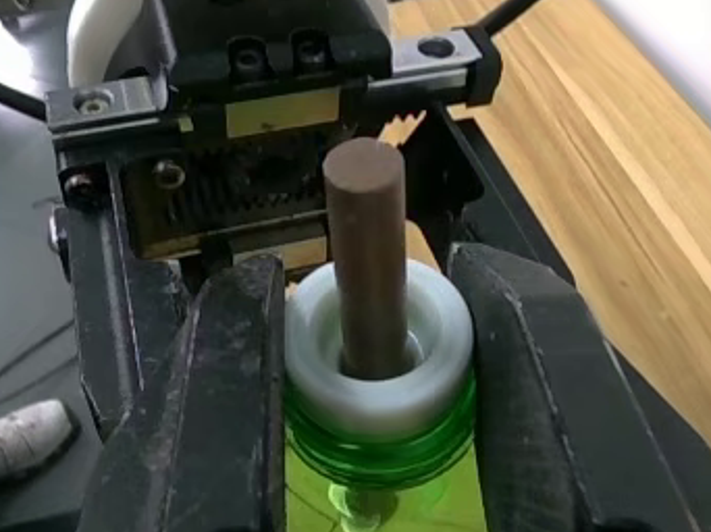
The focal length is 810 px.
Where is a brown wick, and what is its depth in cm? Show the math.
Pixel: (369, 258)
Endpoints: (362, 138), (370, 379)
Span in the image = sqrt((370 - 362)^2 + (379 - 138)^2) = 241 px
Real span: about 2.5 cm
Depth = focal length * real span / span in the image = 810 * 2.5 / 241 = 8.4 cm
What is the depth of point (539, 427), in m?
0.069
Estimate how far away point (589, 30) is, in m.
0.575
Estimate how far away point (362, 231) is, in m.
0.075
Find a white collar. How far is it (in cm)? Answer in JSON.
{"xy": [379, 408], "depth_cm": 8.1}
